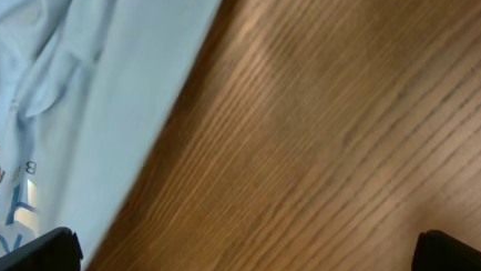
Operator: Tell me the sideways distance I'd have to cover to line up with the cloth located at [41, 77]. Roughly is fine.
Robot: 6 in to the left.
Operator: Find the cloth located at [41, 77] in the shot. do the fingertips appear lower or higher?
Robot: Lower.
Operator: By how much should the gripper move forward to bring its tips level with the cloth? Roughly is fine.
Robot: 7 in.
